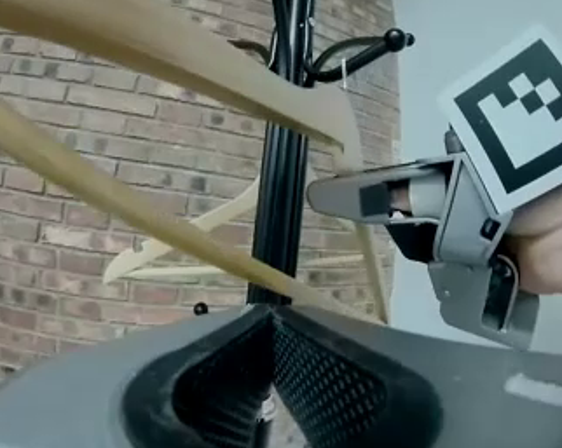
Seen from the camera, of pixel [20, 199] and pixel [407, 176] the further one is pixel [20, 199].
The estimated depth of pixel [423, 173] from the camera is 15 centimeters.
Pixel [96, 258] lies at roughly 55 centimeters from the camera.
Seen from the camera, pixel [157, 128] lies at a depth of 57 centimeters.
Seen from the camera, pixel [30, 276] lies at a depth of 48 centimeters.
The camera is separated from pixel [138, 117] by 55 centimeters.
